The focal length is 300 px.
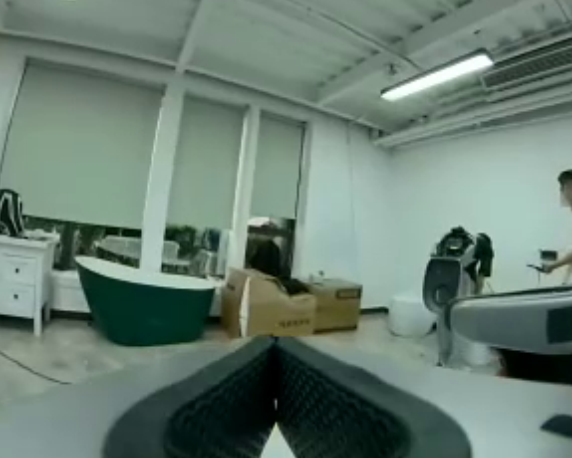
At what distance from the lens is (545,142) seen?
2.511 m

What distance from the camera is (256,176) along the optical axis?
3.437 meters

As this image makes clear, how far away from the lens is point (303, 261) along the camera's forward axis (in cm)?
369.6

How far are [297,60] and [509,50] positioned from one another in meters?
2.005

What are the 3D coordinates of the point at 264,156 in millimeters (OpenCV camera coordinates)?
(-257, -861, 3469)

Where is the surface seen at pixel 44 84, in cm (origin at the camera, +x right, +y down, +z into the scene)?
(-240.7, -138.7, 225.8)

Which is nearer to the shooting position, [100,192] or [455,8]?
[455,8]

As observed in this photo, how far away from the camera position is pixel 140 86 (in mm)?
2761

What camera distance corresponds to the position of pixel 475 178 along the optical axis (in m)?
3.240

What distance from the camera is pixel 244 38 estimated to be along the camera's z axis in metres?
2.453

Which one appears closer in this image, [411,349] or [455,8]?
[455,8]

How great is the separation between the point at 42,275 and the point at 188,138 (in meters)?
1.961

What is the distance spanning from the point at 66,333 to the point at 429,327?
3.734m

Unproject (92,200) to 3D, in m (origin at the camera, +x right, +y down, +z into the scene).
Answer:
(-1.919, -0.252, 2.649)

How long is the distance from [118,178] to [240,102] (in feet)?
5.205

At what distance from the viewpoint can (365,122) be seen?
375.2cm

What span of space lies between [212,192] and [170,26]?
175.3cm

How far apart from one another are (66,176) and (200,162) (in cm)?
139.2

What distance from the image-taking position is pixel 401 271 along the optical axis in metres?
4.181

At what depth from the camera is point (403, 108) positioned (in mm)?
3557

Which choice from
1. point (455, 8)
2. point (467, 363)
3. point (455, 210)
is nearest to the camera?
point (455, 8)

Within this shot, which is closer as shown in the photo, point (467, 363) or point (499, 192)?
point (467, 363)

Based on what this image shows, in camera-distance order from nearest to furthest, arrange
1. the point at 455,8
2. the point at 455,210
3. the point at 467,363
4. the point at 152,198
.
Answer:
the point at 455,8
the point at 467,363
the point at 152,198
the point at 455,210
